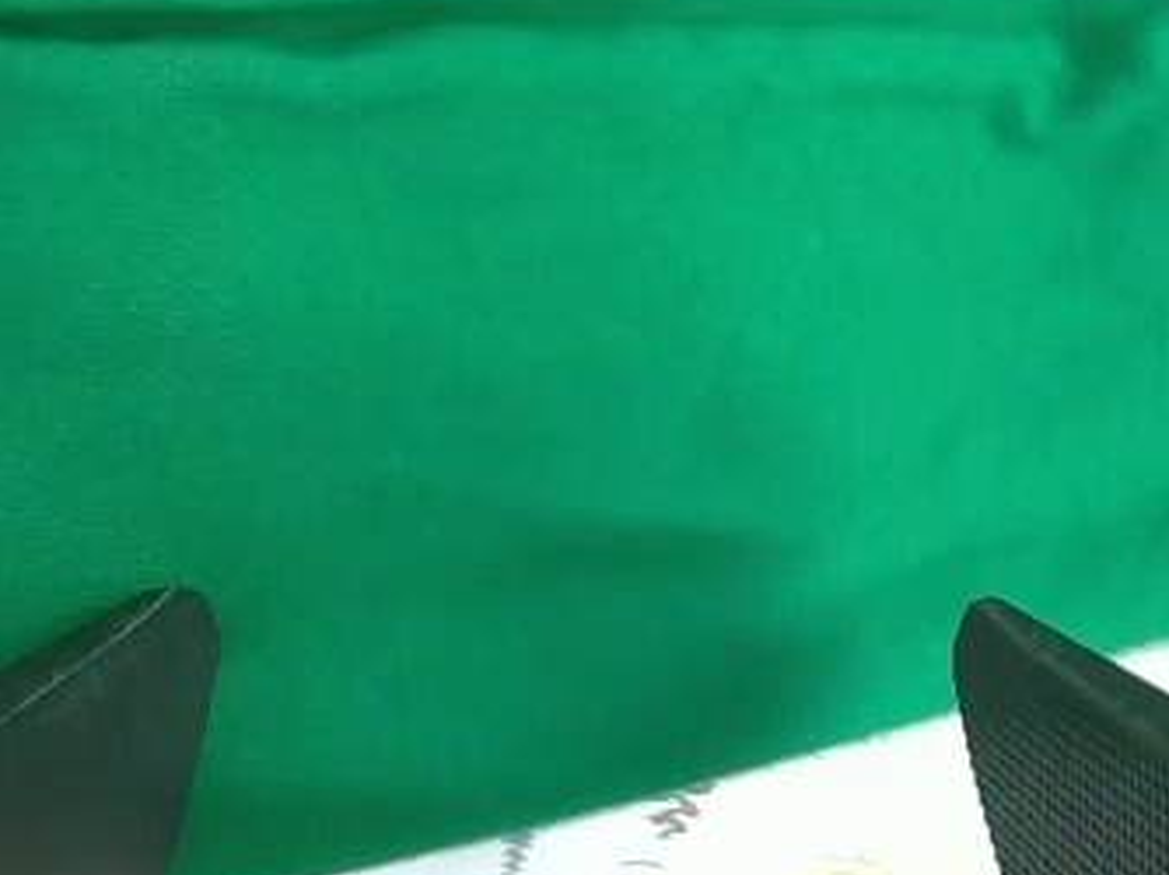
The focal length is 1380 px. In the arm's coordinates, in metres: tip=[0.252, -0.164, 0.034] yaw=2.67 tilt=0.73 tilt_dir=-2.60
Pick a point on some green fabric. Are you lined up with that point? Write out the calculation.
Green fabric: pixel (593, 162)
Spot straight below the gripper: (519, 585)
Error right in the picture ≈ 0.010 m
Error up in the picture ≈ 0.049 m
Picture right, in the arm's axes = (cos(yaw), sin(yaw)) = (cos(2.67), sin(2.67)) = (-0.891, 0.454)
Picture up, in the arm's axes = (-sin(yaw), cos(yaw)) = (-0.454, -0.891)
Move = error right × picture right + error up × picture up = 0.010 × (-0.891, 0.454) + 0.049 × (-0.454, -0.891) = (-0.031, -0.039) m
Goal = tip + move = (0.252, -0.164) + (-0.031, -0.039) = (0.221, -0.203) m
Length of the move = √((-0.031)² + (-0.039)²) = 0.050 m
Lined up (within 0.02 m)? 0.050 ≥ 0.02, so no
